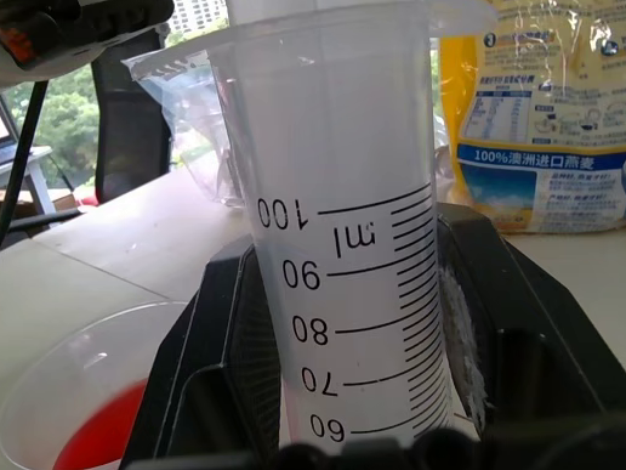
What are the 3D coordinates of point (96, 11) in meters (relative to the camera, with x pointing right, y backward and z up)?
(-0.063, -0.134, 0.065)

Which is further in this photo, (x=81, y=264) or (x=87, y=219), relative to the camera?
(x=87, y=219)

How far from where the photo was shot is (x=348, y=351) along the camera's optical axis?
7.8cm

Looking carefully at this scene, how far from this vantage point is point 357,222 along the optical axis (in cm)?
7.0

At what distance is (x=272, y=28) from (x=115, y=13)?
0.100m

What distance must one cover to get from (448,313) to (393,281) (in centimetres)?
1.4

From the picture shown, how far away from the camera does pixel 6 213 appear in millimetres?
180

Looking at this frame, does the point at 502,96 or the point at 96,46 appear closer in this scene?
the point at 96,46

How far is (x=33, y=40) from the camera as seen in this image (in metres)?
0.137

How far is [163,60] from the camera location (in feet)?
0.240

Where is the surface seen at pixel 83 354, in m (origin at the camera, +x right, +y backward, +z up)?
(-0.101, -0.207, -0.052)

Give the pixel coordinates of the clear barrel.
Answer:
(343, 235)

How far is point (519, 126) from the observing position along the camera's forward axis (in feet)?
1.139

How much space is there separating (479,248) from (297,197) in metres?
0.028

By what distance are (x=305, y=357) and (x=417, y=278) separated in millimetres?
23

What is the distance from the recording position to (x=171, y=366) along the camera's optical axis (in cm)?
6.3

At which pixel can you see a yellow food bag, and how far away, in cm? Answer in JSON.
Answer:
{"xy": [574, 75], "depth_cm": 32.4}

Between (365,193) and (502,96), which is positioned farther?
(502,96)

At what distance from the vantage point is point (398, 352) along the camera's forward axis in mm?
79
